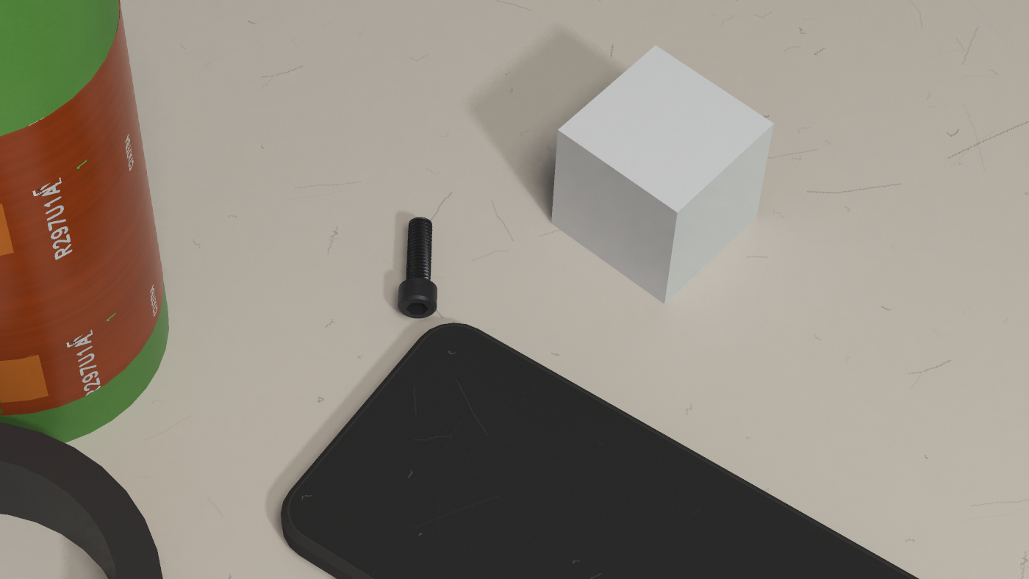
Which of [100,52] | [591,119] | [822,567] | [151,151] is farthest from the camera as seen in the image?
[151,151]

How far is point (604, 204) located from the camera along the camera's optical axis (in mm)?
554

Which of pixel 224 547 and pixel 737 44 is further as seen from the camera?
pixel 737 44

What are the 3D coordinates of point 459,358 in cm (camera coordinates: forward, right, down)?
(54.2, -1.3, 1.6)

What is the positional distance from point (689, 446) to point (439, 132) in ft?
0.36

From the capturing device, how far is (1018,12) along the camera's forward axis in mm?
623

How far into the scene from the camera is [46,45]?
1.433 feet

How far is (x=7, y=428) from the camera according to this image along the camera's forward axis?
0.51 meters

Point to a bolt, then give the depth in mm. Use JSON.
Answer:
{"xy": [418, 272], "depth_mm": 557}

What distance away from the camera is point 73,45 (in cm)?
44.4

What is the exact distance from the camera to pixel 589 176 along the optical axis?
55.0 cm

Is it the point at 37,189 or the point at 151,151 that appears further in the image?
the point at 151,151

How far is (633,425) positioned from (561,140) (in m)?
0.07

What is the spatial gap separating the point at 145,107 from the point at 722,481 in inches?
7.11

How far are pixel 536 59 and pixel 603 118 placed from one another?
6.3 cm

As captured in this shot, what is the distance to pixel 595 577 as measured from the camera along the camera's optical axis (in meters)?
0.51

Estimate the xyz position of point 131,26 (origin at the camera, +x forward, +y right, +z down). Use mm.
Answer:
(610, -100, -69)

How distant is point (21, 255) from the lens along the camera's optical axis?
47.7cm
